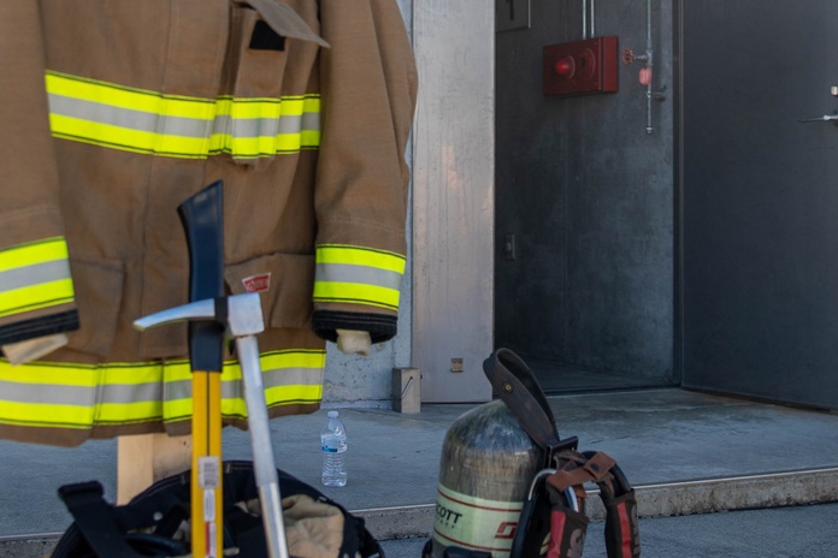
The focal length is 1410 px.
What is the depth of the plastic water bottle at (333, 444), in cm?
529.7
